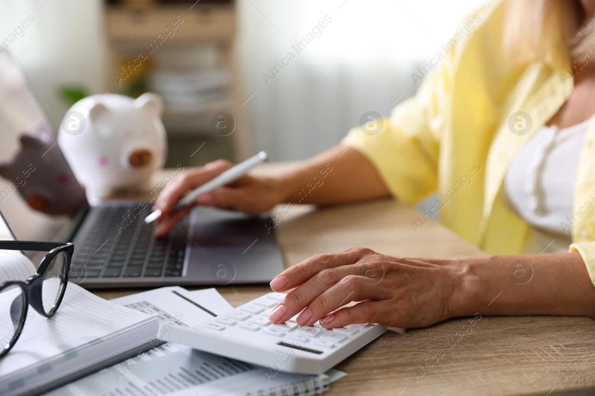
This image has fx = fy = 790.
[request] Who's farther from the camera here, the white piggy bank at (113, 142) or the laptop keyboard at (128, 247)?
[reply] The white piggy bank.
[request] Compute the norm of the vector from the white piggy bank at (113, 142) to the laptop keyboard at (128, 247).
[reply] Approx. 24.7 centimeters.
[request] Checking: how far is the spot at pixel (166, 235) from my camera right now?
[reply] Approx. 88.0 centimeters.
[request] What distance is the white calculator at (276, 339) from the camera at?
[reply] Approx. 62.6 centimeters.
